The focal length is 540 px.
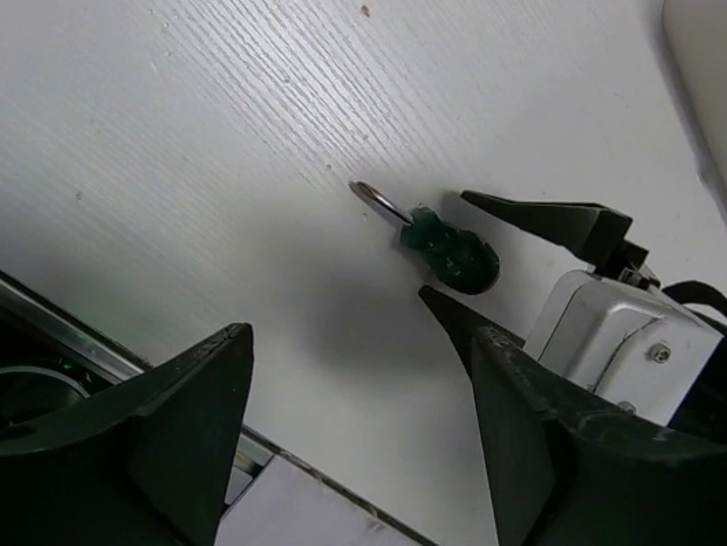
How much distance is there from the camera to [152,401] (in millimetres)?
91

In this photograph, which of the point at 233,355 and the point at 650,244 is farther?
the point at 650,244

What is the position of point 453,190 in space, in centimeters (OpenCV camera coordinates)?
(5.3, -4.9, 31.9)

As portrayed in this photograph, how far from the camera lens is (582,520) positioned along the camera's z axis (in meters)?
0.066

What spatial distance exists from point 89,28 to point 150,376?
19.4 centimetres

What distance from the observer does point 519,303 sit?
36.2 centimetres

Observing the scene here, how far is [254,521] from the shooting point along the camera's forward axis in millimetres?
325

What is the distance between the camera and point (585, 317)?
169 mm

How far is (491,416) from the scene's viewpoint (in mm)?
119

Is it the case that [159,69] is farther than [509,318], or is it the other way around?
[509,318]

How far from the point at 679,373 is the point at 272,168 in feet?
0.663

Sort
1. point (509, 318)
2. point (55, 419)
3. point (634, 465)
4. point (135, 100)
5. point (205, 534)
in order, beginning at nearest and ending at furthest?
point (634, 465) → point (55, 419) → point (205, 534) → point (135, 100) → point (509, 318)

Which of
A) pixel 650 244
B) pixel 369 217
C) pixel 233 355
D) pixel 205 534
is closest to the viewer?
pixel 205 534

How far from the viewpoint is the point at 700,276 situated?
427 millimetres

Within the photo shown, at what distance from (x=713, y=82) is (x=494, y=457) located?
35.3cm

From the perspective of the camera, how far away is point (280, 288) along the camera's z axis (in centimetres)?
29.5

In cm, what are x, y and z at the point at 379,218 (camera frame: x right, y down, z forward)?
(0.9, -3.1, 30.6)

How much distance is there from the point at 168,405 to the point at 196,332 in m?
0.198

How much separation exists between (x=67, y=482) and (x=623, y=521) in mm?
64

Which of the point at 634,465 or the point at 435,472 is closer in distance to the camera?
the point at 634,465

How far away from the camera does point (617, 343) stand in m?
0.168

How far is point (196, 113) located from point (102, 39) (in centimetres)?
4.8

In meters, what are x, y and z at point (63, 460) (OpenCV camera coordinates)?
(-0.035, 0.022, 0.064)
